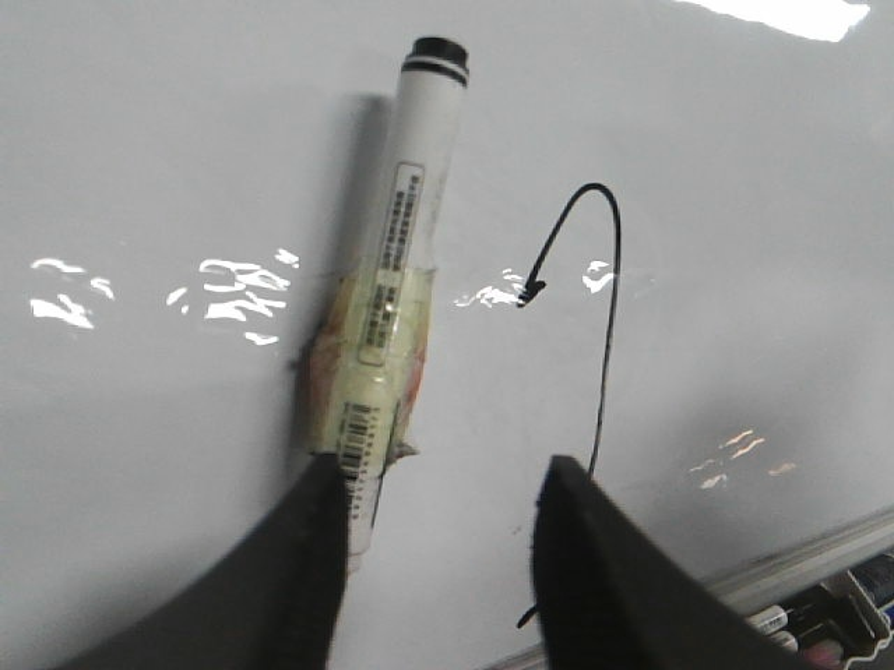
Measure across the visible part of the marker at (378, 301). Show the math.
Physical size ≈ 2.2 cm
Edge pixels: (336, 295), (429, 309)
Apparent size = √((429 − 336)² + (309 − 295)²) = 94 px
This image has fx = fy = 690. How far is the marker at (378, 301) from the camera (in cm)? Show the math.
Distance = focal length × physical size ÷ apparent size = 690 × 2.2 ÷ 94 = 16.1 cm
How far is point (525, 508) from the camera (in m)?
0.212
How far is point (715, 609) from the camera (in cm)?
7.3
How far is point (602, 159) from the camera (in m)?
0.216
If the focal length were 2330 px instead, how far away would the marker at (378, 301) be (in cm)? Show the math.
Distance = focal length × physical size ÷ apparent size = 2330 × 2.2 ÷ 94 = 54.5 cm
